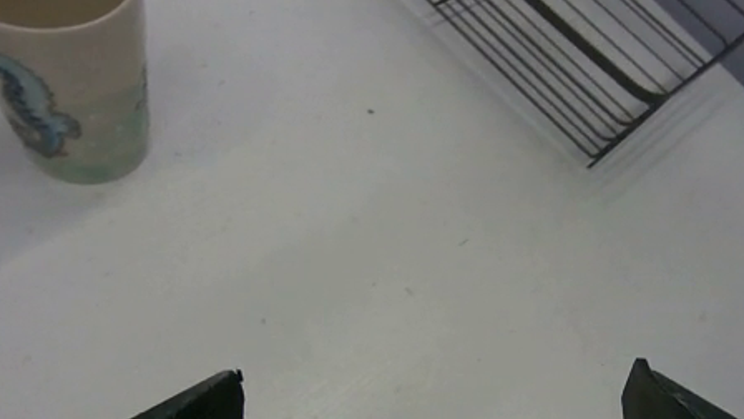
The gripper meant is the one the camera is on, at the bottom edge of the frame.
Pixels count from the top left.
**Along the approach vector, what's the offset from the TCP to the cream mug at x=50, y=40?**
Roughly 218mm

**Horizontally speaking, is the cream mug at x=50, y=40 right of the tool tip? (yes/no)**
No

